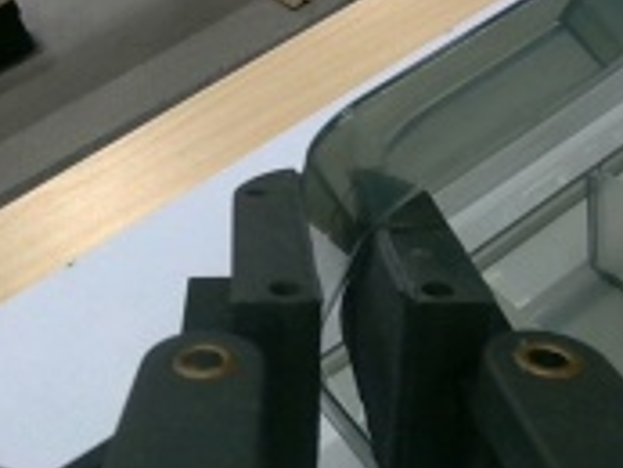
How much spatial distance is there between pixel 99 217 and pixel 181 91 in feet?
4.332

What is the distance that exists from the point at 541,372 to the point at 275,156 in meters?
0.272

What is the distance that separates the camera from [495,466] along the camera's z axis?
0.069 meters

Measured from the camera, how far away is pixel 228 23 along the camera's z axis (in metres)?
1.803

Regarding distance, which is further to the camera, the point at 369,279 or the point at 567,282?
the point at 567,282

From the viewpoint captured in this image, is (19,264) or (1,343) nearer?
(1,343)

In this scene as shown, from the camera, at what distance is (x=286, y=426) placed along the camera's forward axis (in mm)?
80

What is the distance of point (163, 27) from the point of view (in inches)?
73.72

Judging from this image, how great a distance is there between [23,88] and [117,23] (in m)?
0.300

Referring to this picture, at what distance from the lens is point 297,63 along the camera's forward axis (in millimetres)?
420

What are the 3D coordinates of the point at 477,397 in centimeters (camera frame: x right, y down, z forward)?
(1.5, 1.4, 7.2)

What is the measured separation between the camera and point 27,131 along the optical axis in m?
1.690

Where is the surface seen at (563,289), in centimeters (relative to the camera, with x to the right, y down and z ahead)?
(7.6, 1.7, 24.4)

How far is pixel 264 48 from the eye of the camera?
1.682 m

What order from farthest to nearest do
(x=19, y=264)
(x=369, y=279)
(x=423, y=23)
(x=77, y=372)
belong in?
(x=423, y=23), (x=19, y=264), (x=77, y=372), (x=369, y=279)

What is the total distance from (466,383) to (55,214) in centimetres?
33.7

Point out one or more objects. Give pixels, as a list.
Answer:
- lid [505, 77]

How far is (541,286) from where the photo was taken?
0.242 meters
